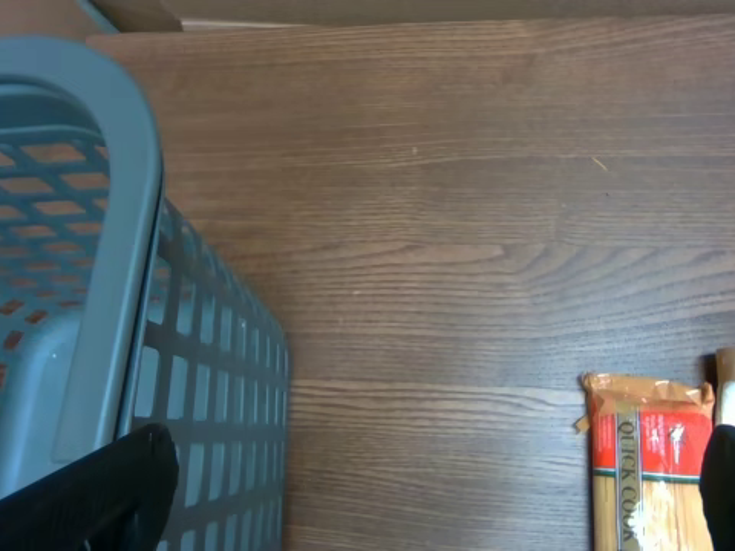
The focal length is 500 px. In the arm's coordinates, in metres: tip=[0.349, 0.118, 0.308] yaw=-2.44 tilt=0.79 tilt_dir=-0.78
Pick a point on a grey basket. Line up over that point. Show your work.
Grey basket: at (111, 335)
Where the gripper would land: (462, 450)
Offset right in the picture: about -0.100 m
Offset up in the picture: about 0.031 m
Picture right, in the arm's axes = (cos(yaw), sin(yaw)) = (cos(-2.44), sin(-2.44)) = (-0.764, -0.645)
Picture up, in the arm's axes = (-sin(yaw), cos(yaw)) = (0.645, -0.764)
Move = offset right * picture right + offset up * picture up = -0.100 * (-0.764, -0.645) + 0.031 * (0.645, -0.764) = (0.096, 0.041) m
New position = tip + move = (0.349, 0.118) + (0.096, 0.041) = (0.445, 0.159) m
Distance to move = sqrt(0.096^2 + 0.041^2) = 0.104 m
Lined up to begin with (within 0.02 m)? 0.104 >= 0.02, so no
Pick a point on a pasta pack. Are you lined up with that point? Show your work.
Pasta pack: at (648, 412)
Where the gripper would land: (462, 450)
Offset right in the picture: about 0.135 m
Offset up in the picture: about 0.027 m
Picture right, in the arm's axes = (cos(yaw), sin(yaw)) = (cos(-2.44), sin(-2.44)) = (-0.764, -0.645)
Picture up, in the arm's axes = (-sin(yaw), cos(yaw)) = (0.645, -0.764)
Move = offset right * picture right + offset up * picture up = 0.135 * (-0.764, -0.645) + 0.027 * (0.645, -0.764) = (-0.086, -0.108) m
New position = tip + move = (0.349, 0.118) + (-0.086, -0.108) = (0.263, 0.010) m
Distance to move = sqrt((-0.086)^2 + (-0.108)^2) = 0.138 m
Lined up (within 0.02 m)? 0.138 >= 0.02, so no
